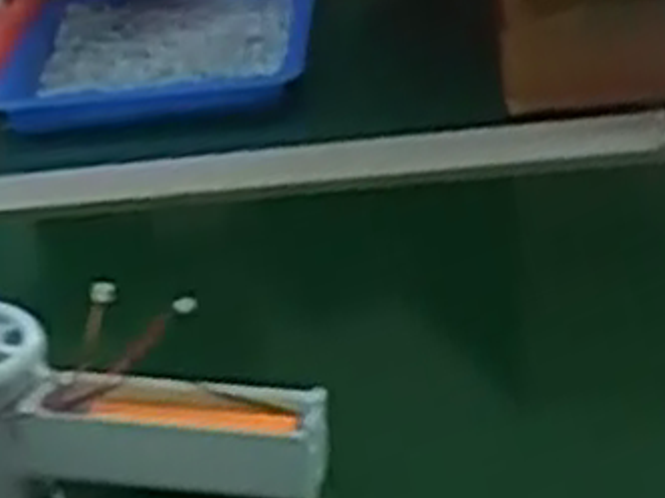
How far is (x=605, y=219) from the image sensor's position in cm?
75.7

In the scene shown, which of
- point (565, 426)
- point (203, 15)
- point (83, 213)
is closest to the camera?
point (83, 213)

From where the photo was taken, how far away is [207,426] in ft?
1.623

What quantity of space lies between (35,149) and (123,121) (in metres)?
0.049

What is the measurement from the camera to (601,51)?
743mm

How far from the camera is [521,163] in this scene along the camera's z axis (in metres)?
0.734

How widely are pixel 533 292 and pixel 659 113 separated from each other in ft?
0.377

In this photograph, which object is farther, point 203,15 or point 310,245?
point 203,15

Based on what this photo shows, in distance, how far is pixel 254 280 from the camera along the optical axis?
0.780 meters

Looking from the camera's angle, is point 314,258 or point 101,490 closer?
point 101,490

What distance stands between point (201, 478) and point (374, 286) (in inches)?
11.68

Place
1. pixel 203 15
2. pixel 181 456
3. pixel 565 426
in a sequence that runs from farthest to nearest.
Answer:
1. pixel 203 15
2. pixel 565 426
3. pixel 181 456

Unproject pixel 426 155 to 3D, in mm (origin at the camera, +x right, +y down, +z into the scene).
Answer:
(47, -46, 743)

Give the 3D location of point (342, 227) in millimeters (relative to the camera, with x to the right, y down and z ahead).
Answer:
(5, -11, 753)

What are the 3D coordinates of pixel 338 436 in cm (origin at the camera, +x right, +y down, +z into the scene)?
(0.3, 10.3, 83.4)

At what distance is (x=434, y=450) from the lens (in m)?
0.840

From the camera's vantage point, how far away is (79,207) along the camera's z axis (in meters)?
0.734

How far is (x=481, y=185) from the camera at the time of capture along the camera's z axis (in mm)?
740

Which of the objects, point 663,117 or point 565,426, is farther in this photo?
point 565,426

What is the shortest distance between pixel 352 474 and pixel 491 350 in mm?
109

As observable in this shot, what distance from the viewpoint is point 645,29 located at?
0.743 meters

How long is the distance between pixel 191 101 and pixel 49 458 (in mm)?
338

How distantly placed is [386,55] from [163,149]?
6.59 inches
